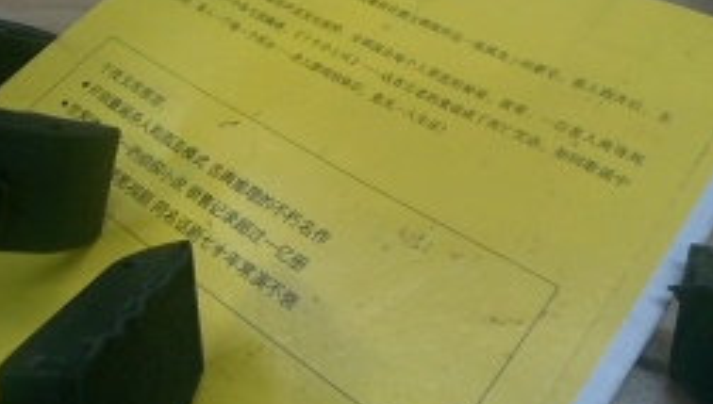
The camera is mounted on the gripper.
How far back from the lens is pixel (643, 128) in cm? A rough figure will do. Tell me briefly.
Answer: Estimated at 11 cm.
Pixel (137, 388) and pixel (473, 281): which is further from the camera? Tell me briefly.
Answer: Pixel (473, 281), it's more distant.
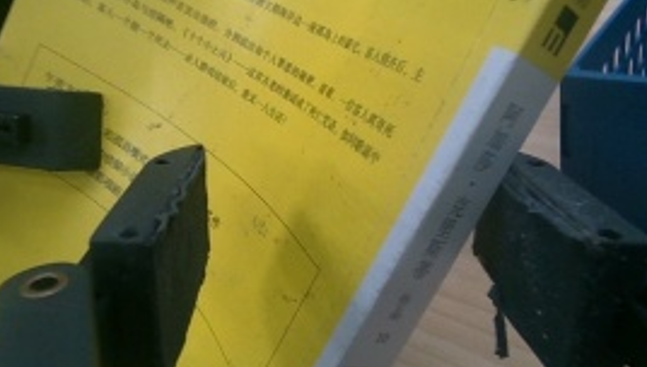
How far back from the lens is pixel (63, 56) in cm? A rough figure will do. Tell me briefly.
Answer: Estimated at 17 cm.
Pixel (341, 353) and pixel (191, 131): which is further from the camera? Tell me briefly.
Answer: Pixel (191, 131), it's more distant.
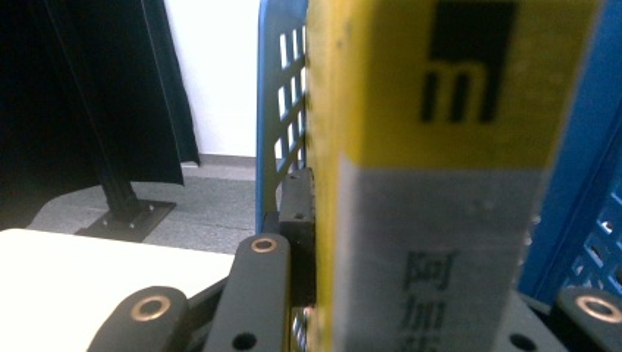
How far back from the lens is pixel (244, 68) in cm? A rough figure will do. Tell me briefly.
Answer: Estimated at 163 cm.
Pixel (28, 21) and pixel (189, 292): which is further from the camera? Tell me briefly.
Answer: Pixel (28, 21), it's more distant.
